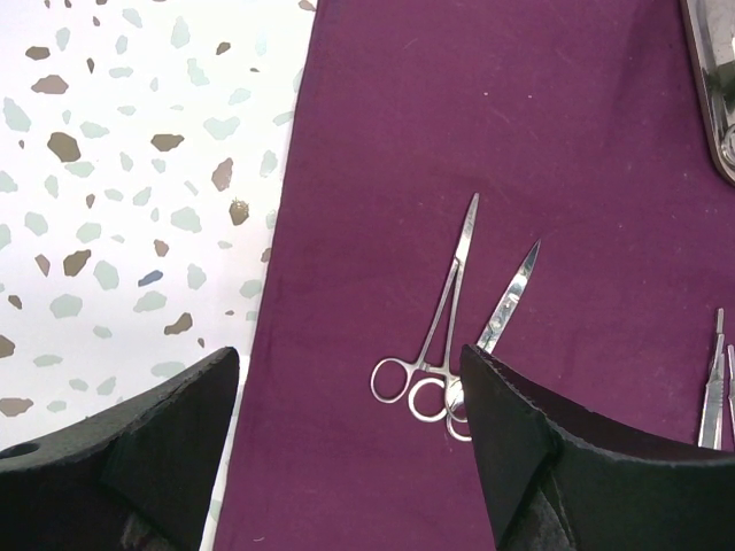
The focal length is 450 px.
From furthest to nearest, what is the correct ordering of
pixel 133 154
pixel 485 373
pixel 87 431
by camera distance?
pixel 133 154, pixel 485 373, pixel 87 431

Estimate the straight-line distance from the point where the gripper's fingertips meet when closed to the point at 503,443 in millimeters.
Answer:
60

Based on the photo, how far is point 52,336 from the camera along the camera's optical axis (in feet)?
0.896

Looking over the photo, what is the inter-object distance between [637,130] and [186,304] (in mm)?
308

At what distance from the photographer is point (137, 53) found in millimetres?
271

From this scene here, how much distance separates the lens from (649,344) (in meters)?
0.288

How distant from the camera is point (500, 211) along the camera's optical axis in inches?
11.14

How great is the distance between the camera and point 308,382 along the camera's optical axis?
27.9 cm

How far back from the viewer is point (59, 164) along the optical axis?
27.1 centimetres

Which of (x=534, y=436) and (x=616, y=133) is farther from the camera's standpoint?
(x=616, y=133)

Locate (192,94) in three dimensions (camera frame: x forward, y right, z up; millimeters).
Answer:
(273, -112, 114)

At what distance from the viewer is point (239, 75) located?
0.274 metres

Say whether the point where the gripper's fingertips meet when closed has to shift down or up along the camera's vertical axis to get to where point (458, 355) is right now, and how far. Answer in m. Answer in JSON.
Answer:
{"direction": "down", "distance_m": 0.024}

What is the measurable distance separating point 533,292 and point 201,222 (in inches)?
8.37

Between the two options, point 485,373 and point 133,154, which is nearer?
point 485,373

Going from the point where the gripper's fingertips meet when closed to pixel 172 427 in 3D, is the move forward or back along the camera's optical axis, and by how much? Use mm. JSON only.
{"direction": "back", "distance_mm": 51}

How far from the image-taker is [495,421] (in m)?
0.110

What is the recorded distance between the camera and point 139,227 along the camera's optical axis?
0.274 meters

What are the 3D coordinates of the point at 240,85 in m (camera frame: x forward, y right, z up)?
(0.274, -0.083, 0.120)

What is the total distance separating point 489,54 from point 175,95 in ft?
0.649

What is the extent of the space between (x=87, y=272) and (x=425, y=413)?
0.227 meters

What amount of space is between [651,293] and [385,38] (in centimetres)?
23.6

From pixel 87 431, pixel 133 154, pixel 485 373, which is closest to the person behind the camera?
pixel 87 431

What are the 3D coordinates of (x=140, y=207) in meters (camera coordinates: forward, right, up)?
(0.274, -0.144, 0.044)

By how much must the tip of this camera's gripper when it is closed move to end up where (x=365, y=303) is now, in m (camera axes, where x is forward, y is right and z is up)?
(0.132, 0.002, 0.009)

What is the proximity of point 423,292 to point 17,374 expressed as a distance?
0.839 ft

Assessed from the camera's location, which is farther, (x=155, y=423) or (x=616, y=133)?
(x=616, y=133)
